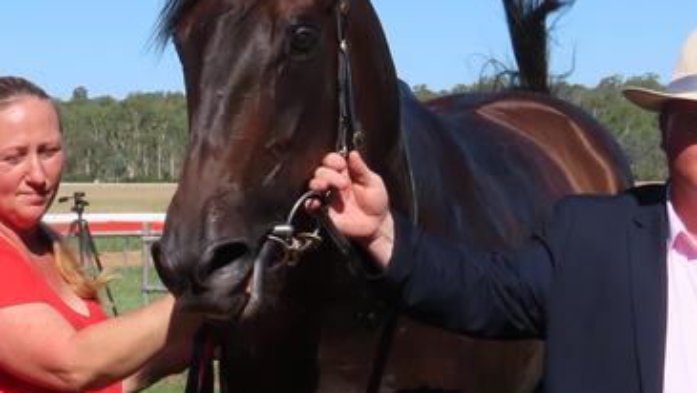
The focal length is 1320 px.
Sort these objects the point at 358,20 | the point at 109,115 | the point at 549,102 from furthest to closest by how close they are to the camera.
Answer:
the point at 109,115, the point at 549,102, the point at 358,20

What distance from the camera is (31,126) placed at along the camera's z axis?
2876 mm

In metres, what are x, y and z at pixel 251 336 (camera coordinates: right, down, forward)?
(-0.26, 0.37, 3.46)

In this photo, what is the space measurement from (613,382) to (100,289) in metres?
1.24

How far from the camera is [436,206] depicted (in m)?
3.88

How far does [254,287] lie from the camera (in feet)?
8.90

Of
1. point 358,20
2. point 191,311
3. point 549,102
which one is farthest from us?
point 549,102

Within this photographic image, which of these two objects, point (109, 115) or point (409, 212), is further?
point (109, 115)

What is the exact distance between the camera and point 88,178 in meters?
69.9

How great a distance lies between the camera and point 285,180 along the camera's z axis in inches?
114

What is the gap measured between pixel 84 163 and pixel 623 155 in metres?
64.9

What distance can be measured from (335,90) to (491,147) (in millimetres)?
2186

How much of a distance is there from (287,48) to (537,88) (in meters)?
5.35

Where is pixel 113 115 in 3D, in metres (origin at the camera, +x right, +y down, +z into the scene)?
(-13.70, -4.74, 76.23)

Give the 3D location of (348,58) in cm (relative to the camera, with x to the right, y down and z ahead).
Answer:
(0, -33, 319)

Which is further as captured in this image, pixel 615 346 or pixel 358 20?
pixel 358 20

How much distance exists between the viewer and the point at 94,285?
3.14 meters

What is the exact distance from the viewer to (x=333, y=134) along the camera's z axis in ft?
10.1

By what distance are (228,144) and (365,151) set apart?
2.11 ft

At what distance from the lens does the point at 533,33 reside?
319 inches

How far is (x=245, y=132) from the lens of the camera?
2817 millimetres

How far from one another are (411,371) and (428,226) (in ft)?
1.43

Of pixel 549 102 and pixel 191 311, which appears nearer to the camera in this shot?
pixel 191 311
